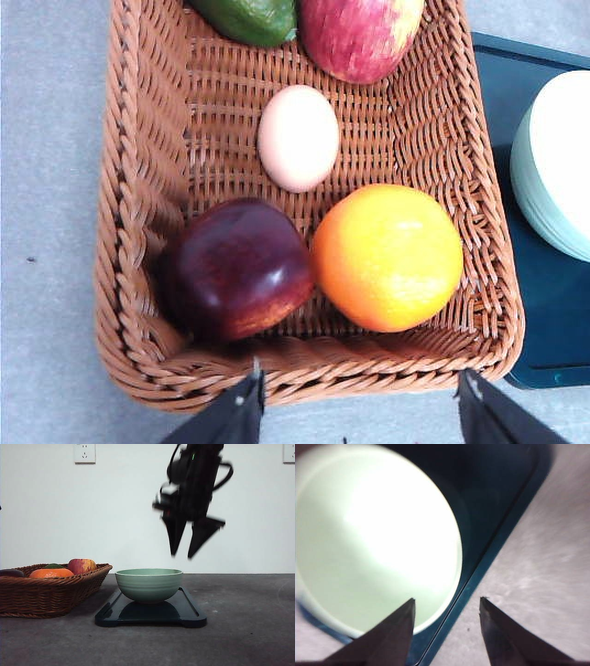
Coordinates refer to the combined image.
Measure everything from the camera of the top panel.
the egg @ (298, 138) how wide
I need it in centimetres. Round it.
About 4cm.

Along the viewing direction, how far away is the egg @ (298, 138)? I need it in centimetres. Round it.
About 26cm.

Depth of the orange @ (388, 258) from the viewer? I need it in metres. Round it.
About 0.24m.

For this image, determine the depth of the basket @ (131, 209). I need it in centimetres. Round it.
About 21cm.

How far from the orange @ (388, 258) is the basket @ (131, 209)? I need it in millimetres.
About 112mm.

